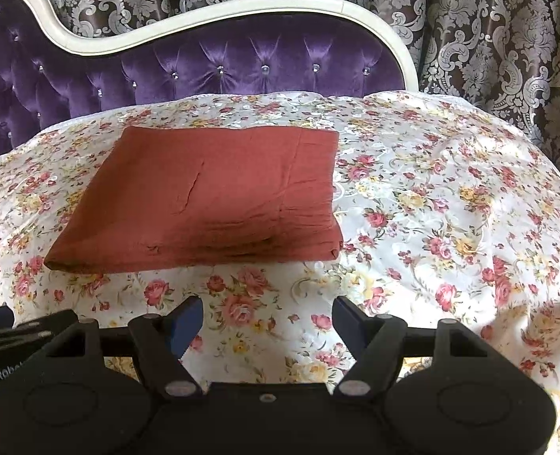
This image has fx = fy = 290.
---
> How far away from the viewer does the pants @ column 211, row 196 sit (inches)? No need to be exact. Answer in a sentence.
The camera is 11 in from the pants @ column 211, row 196.
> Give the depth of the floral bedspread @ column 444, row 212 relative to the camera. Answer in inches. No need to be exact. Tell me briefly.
Estimated at 11 in.
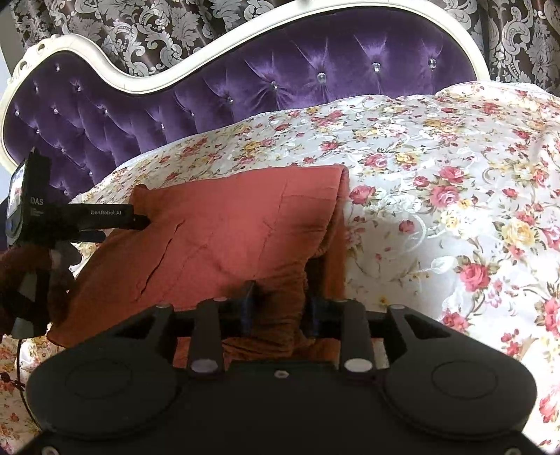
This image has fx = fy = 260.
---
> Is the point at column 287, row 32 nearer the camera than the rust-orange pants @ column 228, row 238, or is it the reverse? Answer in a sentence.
That's the rust-orange pants @ column 228, row 238.
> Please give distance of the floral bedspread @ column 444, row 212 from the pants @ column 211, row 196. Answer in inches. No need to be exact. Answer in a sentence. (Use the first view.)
My estimate is 10 in.
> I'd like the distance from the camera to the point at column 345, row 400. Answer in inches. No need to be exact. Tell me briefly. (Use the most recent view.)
Estimated at 2 in.
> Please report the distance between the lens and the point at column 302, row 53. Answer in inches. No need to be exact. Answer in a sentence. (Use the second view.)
It's roughly 14 in from the lens.
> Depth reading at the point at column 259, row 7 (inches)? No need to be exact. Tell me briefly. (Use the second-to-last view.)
Roughly 18 in.
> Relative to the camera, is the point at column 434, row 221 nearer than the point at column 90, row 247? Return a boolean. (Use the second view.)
true
